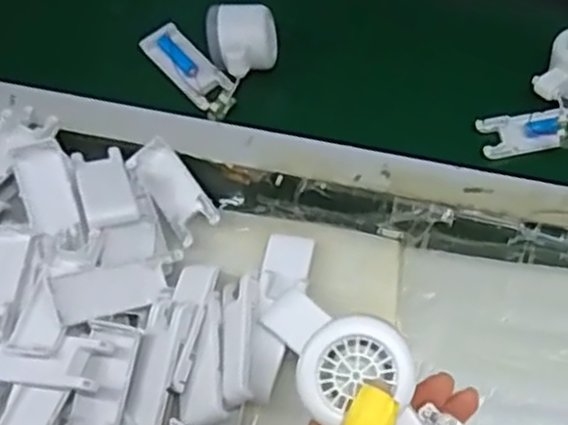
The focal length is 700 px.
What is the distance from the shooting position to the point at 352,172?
65.2cm

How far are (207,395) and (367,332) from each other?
0.244 m

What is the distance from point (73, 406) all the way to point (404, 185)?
318mm

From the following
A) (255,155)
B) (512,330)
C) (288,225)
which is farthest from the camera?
(255,155)

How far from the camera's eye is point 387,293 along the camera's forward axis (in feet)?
1.908

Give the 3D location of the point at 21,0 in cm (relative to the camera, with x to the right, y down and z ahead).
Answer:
(-54.6, -45.8, 178.0)

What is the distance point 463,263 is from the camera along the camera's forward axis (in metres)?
0.585

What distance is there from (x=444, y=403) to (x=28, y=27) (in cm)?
166.7

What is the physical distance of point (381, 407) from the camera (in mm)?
318

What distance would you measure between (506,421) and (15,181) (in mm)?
458

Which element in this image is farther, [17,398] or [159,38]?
[159,38]

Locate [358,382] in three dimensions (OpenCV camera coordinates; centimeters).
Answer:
(3.6, 8.2, 33.3)

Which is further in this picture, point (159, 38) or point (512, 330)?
point (159, 38)

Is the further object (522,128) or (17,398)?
(522,128)

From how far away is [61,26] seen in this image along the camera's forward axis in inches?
71.53

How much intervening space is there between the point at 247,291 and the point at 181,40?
0.299 metres

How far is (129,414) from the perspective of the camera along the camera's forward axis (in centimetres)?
55.2

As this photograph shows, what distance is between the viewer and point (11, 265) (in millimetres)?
635

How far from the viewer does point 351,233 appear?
0.605 m

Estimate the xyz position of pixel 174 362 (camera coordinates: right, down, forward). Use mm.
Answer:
(-77, 114, 552)

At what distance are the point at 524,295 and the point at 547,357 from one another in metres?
0.057

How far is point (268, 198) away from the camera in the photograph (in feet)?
2.141

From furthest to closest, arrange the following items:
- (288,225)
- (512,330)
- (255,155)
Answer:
1. (255,155)
2. (288,225)
3. (512,330)
